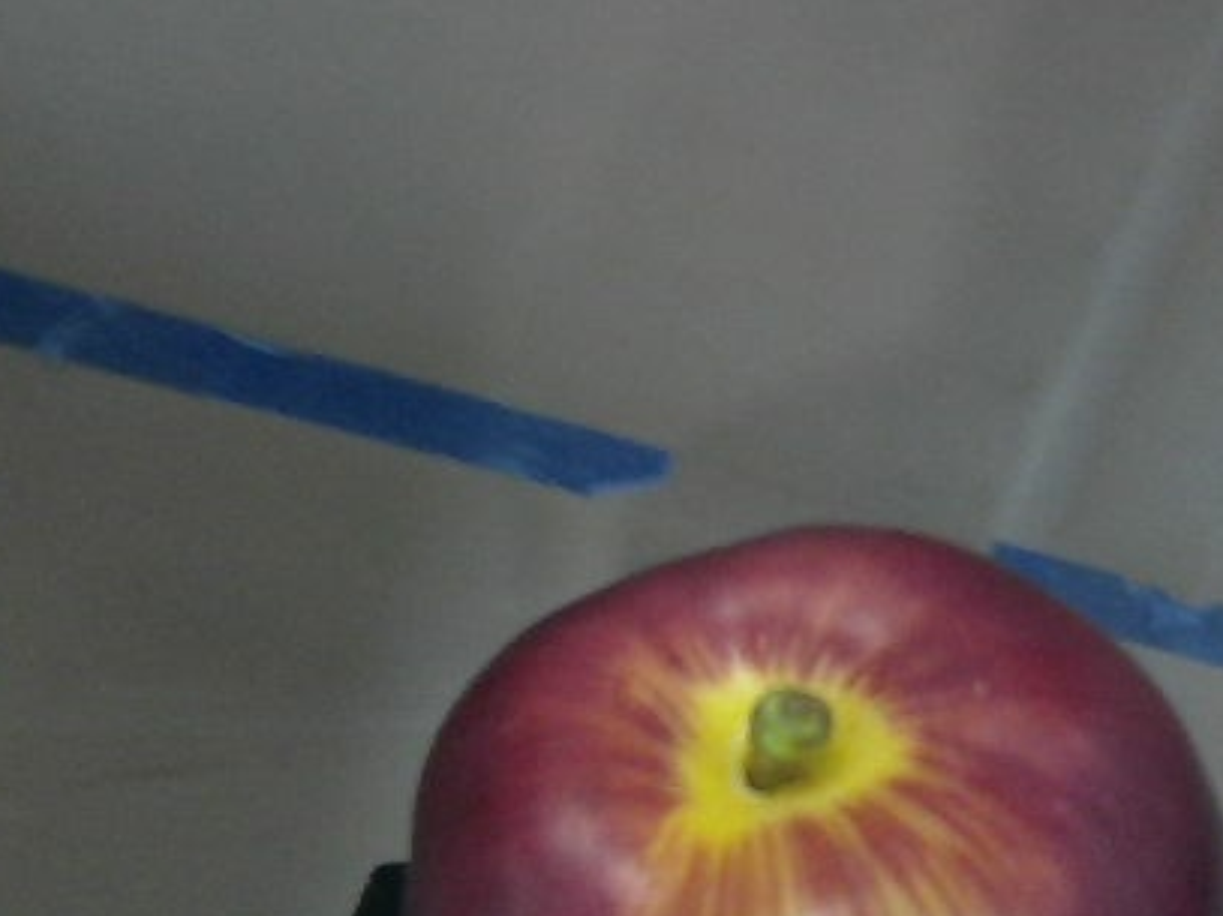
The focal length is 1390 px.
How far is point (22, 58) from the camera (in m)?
0.155
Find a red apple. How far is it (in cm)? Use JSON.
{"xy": [812, 830], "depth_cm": 12.5}
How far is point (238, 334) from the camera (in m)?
0.167
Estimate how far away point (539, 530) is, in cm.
17.9
